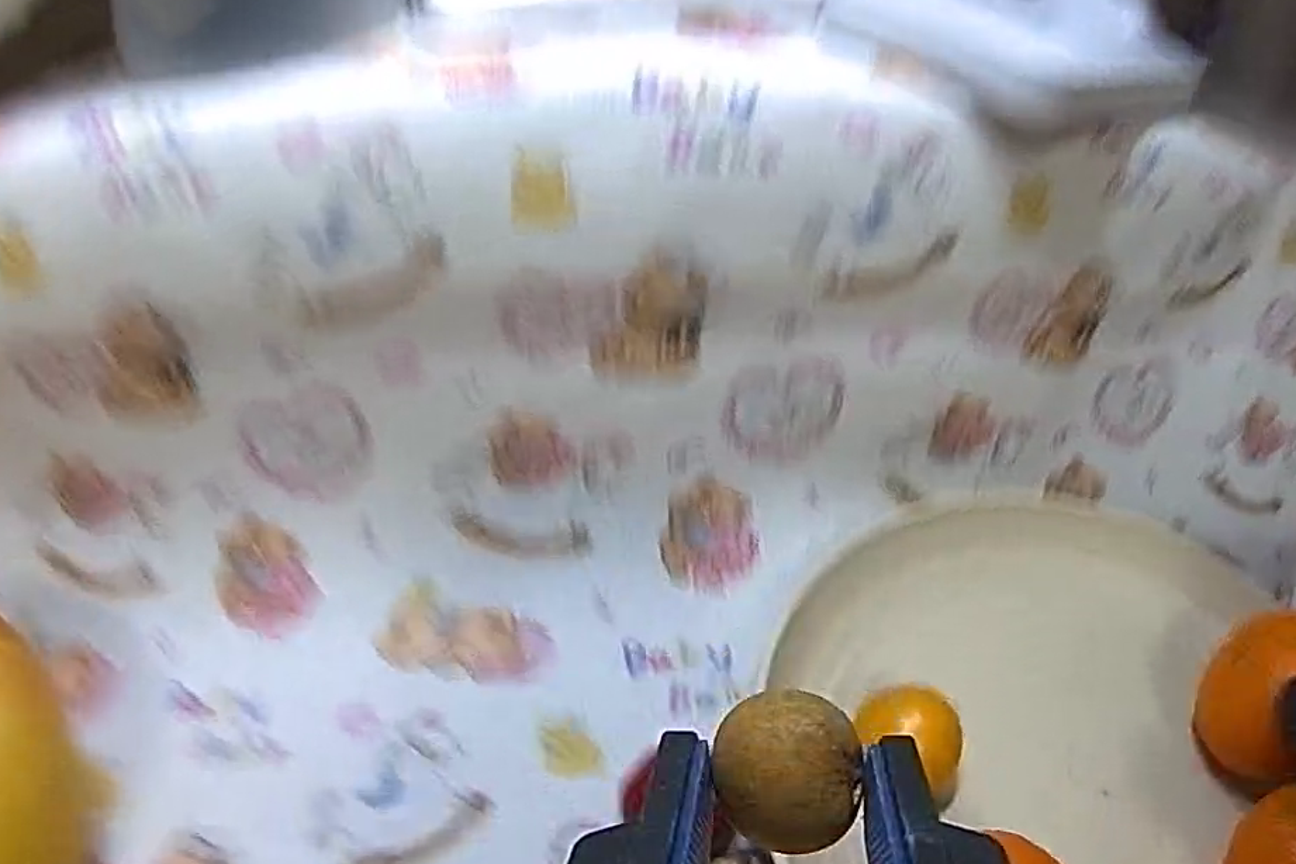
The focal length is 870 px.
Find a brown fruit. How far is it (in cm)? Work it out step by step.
Location: (784, 749)
Opposite edges: (786, 690), (786, 853)
Size in the image = 853 − 690 = 163 px
Real size ≈ 2.4 cm
Distance = focal length × real size ÷ size in the image = 870 × 2.4 ÷ 163 = 12.8 cm
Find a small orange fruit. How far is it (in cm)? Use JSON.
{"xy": [1277, 648], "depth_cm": 21.0}
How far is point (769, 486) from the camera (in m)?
0.260
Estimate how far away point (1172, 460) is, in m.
0.297
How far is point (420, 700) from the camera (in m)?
0.213
